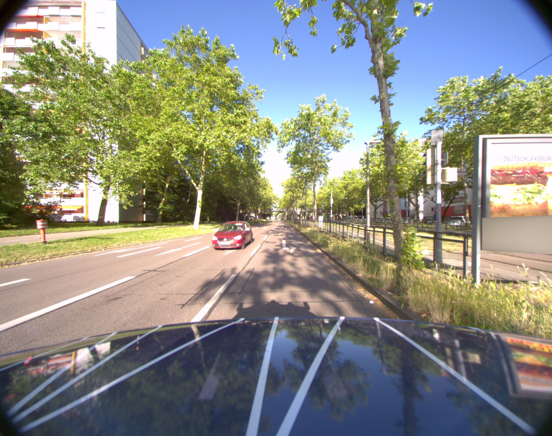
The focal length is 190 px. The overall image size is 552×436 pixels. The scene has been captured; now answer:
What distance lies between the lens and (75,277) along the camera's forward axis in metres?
6.11

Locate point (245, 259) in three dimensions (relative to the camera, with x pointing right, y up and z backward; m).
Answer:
(-1.30, -1.64, -8.06)

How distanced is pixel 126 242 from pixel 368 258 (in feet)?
46.5

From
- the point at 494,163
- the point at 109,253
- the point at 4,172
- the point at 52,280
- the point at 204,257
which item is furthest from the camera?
the point at 4,172

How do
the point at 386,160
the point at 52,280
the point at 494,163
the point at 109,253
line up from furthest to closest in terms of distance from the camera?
the point at 109,253 → the point at 52,280 → the point at 386,160 → the point at 494,163

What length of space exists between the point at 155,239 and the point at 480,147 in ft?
57.2

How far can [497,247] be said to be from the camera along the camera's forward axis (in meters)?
3.16

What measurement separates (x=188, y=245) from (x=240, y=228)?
4303 mm

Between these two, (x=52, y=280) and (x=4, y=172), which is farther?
(x=4, y=172)

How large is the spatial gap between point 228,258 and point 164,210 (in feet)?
102

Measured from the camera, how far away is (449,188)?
543 cm

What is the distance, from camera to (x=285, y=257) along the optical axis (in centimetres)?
824

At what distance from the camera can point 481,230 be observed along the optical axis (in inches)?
127

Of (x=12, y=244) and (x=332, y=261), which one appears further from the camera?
(x=12, y=244)

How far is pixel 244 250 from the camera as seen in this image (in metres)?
10.3

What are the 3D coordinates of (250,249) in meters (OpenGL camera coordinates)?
(-1.48, -1.63, -10.71)

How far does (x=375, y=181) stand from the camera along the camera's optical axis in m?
30.0

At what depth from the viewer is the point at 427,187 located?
18.9 feet

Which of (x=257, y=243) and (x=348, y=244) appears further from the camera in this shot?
(x=257, y=243)

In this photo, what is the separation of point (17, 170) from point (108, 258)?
13.4 metres

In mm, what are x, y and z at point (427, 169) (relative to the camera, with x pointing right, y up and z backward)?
(4507, 1509, -5798)

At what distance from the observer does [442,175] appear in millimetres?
5510

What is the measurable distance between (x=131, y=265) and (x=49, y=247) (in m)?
6.00
